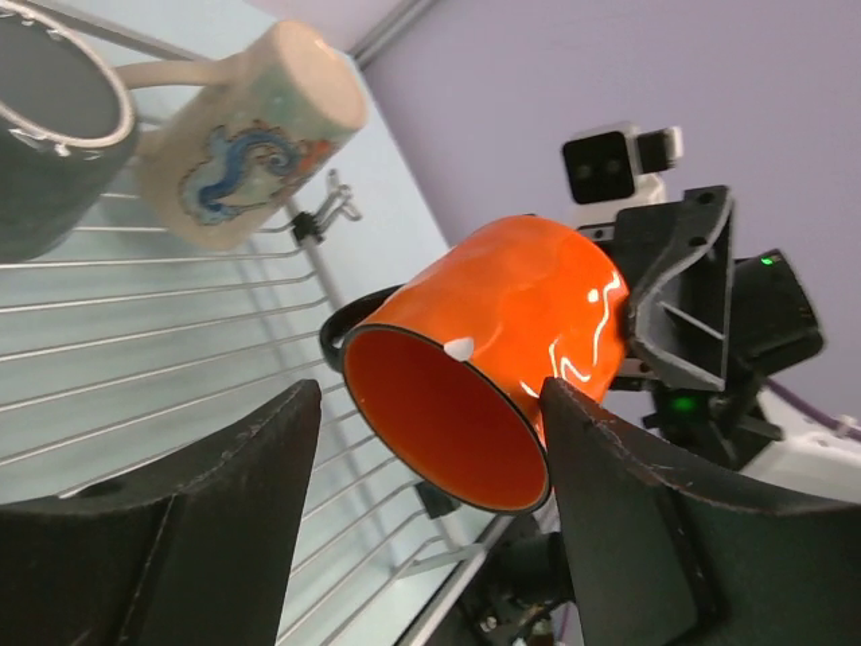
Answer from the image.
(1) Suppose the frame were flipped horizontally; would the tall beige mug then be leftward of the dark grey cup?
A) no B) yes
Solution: B) yes
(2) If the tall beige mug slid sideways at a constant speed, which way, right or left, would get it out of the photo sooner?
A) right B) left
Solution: B) left
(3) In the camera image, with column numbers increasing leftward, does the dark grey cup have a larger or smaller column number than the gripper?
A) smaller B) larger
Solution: B) larger
